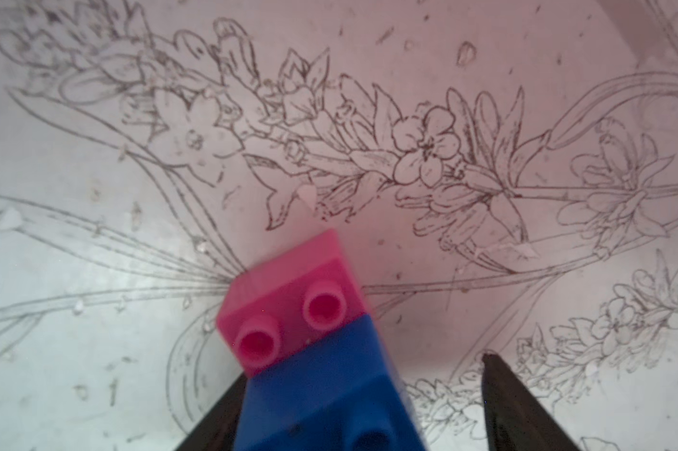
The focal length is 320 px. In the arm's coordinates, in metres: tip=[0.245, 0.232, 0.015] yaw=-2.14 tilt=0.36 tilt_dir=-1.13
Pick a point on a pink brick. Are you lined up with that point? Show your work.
Pink brick: pixel (303, 288)
Spot straight below the gripper: (378, 376)
Gap right in the picture ~ -0.020 m
Gap up in the picture ~ 0.031 m
Picture right, in the arm's axes = (cos(yaw), sin(yaw)) = (cos(-2.14), sin(-2.14)) = (-0.539, -0.842)
Picture up, in the arm's axes = (-sin(yaw), cos(yaw)) = (0.842, -0.539)
Move = gap right * picture right + gap up * picture up = -0.020 * (-0.539, -0.842) + 0.031 * (0.842, -0.539) = (0.037, 0.000) m
New position = tip + move = (0.245, 0.232) + (0.037, 0.000) = (0.282, 0.232) m
Length of the move = sqrt(0.037**2 + 0.000**2) = 0.037 m
Lined up (within 0.02 m)? 0.037 >= 0.02, so no
